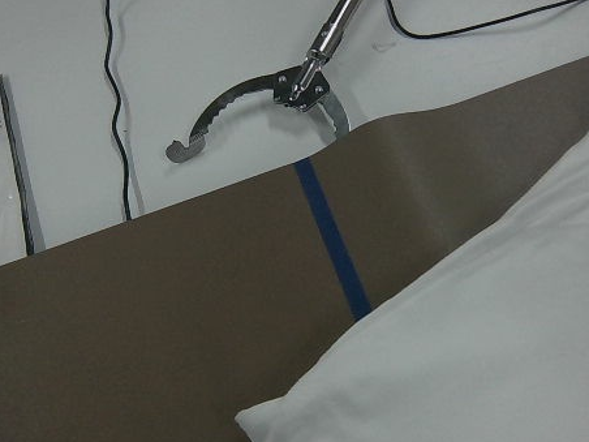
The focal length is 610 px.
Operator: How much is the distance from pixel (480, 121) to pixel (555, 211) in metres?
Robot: 0.073 metres
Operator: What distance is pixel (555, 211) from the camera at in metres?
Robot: 0.322 metres
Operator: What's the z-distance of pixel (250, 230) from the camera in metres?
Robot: 0.351 metres
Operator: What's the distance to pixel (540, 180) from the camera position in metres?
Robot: 0.325 metres
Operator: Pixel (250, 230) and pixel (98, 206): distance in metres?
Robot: 0.219 metres
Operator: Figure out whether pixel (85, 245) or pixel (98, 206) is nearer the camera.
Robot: Pixel (85, 245)
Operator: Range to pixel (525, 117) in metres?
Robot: 0.357 metres
